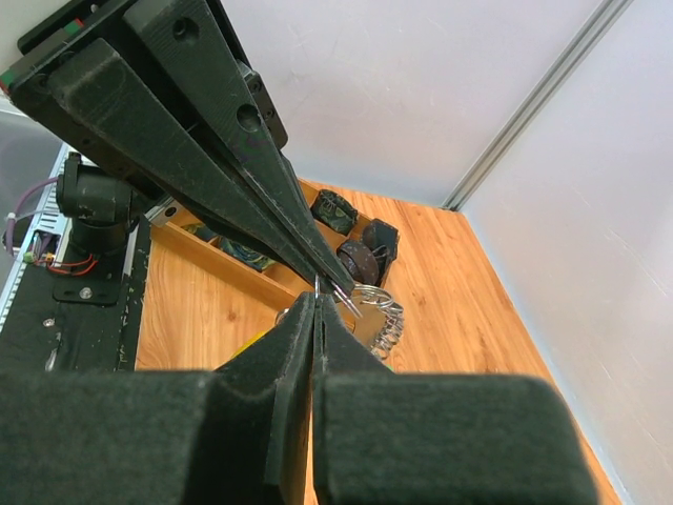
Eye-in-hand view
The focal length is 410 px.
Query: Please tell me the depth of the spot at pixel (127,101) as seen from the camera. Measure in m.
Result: 0.119 metres.
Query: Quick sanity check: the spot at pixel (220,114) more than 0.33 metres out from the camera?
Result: No.
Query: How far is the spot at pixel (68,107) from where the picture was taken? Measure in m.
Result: 0.112 metres.
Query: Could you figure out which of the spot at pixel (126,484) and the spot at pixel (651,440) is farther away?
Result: The spot at pixel (651,440).
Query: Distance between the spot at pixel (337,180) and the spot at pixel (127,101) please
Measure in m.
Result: 0.843 metres.
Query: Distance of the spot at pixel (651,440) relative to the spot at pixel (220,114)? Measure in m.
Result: 0.778 metres.
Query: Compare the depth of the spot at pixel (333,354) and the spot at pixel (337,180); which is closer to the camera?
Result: The spot at pixel (333,354).
